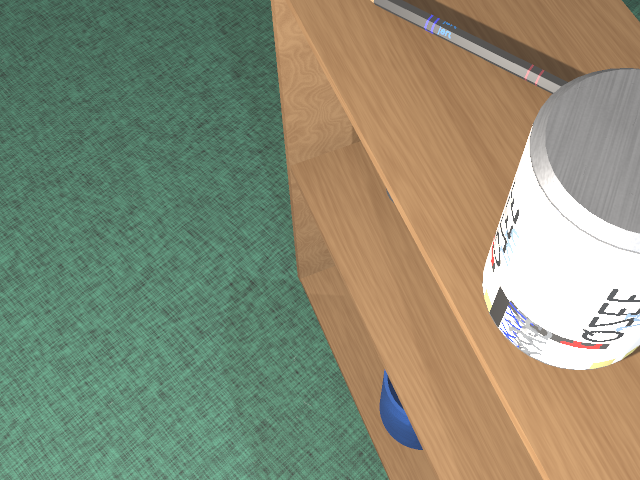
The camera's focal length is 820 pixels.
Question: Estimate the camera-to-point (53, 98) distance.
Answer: ~36.8 in

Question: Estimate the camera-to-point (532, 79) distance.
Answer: ~16.2 in

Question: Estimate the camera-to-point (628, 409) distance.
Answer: ~13.2 in

